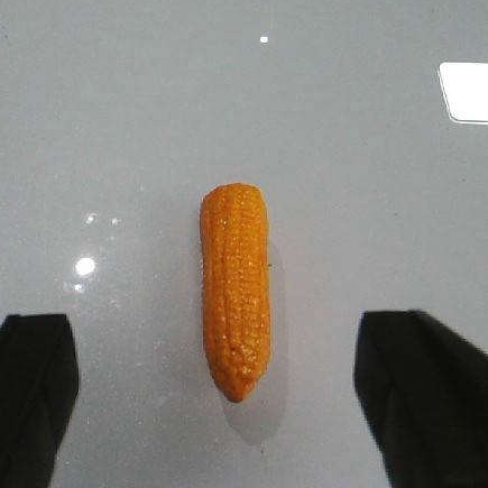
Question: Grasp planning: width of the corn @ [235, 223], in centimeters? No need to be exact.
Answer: ~4 centimeters.

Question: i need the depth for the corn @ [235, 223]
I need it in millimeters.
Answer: ~335 millimeters.

